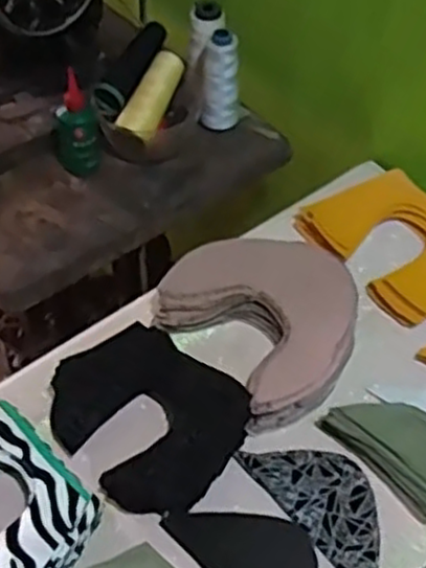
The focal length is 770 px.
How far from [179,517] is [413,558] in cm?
18.2

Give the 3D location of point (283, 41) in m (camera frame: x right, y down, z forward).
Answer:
(0.078, -0.271, 0.882)

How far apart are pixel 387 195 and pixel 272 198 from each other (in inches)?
6.90

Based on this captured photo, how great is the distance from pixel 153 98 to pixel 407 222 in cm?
30.2

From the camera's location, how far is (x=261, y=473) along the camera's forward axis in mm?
621

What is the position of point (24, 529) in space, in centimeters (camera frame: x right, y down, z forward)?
(-13.8, 18.1, 55.0)

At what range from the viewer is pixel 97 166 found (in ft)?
2.814

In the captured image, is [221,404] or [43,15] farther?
[43,15]

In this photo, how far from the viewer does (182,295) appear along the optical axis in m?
0.694

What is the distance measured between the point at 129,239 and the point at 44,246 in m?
0.088

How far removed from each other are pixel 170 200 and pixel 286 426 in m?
0.307

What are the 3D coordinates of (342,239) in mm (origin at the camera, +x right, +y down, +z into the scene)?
(129, -44, 772)

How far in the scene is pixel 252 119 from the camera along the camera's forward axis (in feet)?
3.008

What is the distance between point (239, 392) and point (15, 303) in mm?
253

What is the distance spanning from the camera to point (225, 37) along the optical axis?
32.72 inches

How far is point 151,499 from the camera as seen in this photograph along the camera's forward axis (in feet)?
1.983

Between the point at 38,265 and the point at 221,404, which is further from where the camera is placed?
the point at 38,265

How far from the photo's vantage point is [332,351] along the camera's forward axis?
0.673 meters

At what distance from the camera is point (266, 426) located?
646 mm

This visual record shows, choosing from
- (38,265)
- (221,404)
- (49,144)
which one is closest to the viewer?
(221,404)

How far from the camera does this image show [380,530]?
588mm

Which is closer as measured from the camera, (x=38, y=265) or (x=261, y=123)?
(x=38, y=265)

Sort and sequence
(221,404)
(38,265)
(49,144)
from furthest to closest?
(49,144), (38,265), (221,404)
